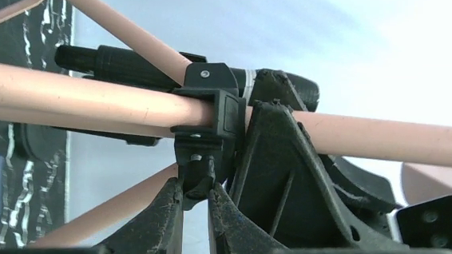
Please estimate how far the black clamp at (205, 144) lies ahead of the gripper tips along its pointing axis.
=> That'd be 7 mm.
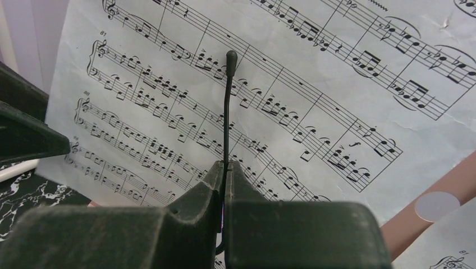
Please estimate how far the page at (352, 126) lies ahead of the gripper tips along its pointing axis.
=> That'd be 6 mm.
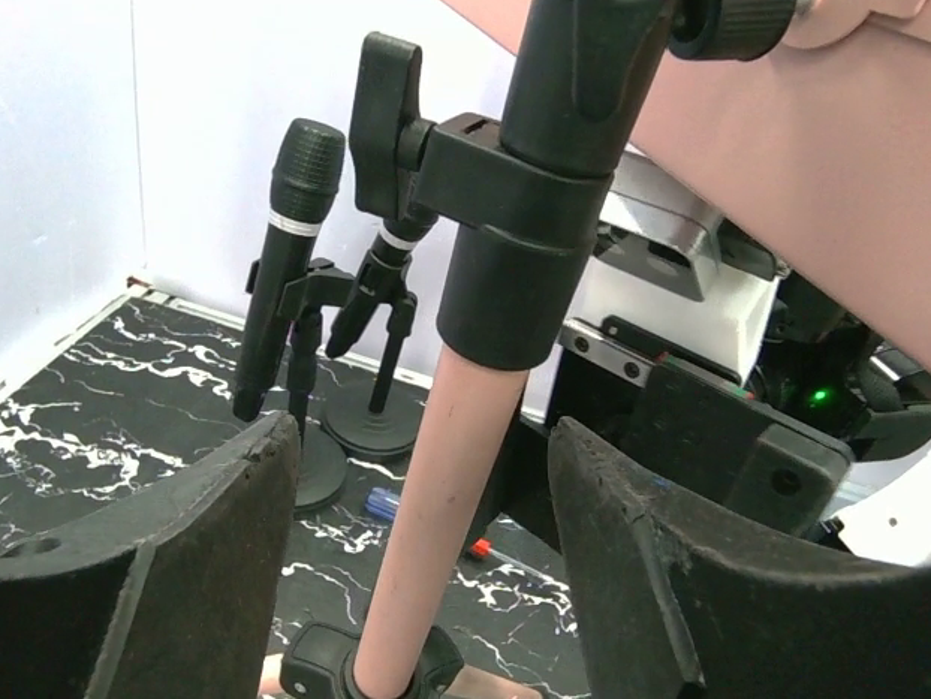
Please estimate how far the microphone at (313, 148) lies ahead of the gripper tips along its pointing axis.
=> That'd be 277 mm.
